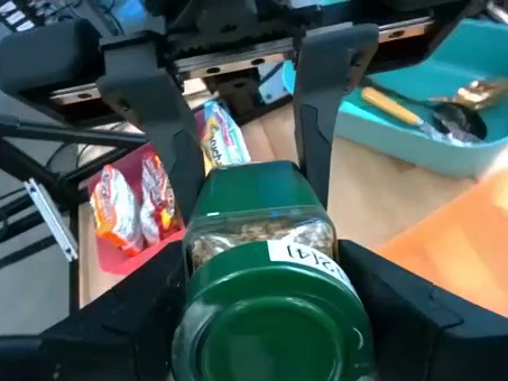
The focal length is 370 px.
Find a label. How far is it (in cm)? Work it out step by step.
Pixel: (286, 251)
Edge pixels: (268, 244), (347, 277)
Size in pixels = sqrt((347 - 268)^2 + (277 - 244)^2) = 86 px
Real size: about 1.8 cm
Distance from the camera = focal length * real size / size in pixels = 370 * 1.8 / 86 = 7.7 cm
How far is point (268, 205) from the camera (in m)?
0.108
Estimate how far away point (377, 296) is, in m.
0.085
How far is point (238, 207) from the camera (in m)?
0.109
